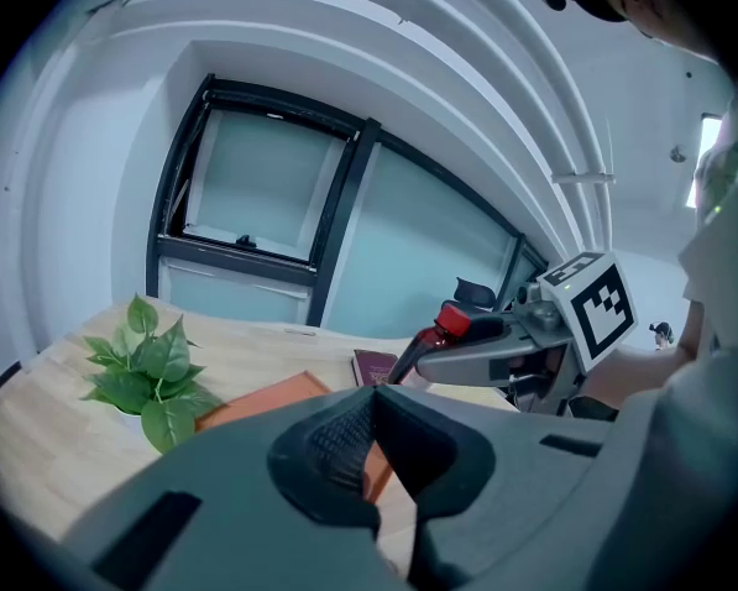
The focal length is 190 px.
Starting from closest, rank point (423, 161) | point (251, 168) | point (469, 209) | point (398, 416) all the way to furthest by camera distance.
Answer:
point (398, 416)
point (251, 168)
point (423, 161)
point (469, 209)

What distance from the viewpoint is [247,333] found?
548mm

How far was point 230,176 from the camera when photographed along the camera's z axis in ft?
2.590

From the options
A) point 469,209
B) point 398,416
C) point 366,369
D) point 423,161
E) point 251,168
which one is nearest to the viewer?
point 398,416

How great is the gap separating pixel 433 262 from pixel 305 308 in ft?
3.021

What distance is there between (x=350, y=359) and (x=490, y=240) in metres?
1.588

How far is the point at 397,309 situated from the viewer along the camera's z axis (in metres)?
1.312

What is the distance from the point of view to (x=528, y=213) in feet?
3.594

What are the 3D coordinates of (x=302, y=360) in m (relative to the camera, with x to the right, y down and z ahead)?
(-0.197, 0.192, 0.519)

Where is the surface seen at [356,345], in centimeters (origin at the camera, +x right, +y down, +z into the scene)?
(-4.9, 19.7, 71.6)

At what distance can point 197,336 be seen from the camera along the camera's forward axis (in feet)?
1.390

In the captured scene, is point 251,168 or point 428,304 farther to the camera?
point 428,304

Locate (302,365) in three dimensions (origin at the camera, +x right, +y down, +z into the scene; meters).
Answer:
(-0.190, 0.199, 0.498)

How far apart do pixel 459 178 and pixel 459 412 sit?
146.9 centimetres

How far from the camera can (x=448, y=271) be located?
137.5cm

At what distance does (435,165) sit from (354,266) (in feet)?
2.767

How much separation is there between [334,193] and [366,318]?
2.582 ft

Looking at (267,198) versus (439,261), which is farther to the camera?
(439,261)

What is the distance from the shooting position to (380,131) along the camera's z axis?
2.769ft

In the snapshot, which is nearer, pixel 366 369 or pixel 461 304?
pixel 366 369

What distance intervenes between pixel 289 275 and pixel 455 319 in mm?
908

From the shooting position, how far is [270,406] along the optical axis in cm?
26.1

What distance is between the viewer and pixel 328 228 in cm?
90.4
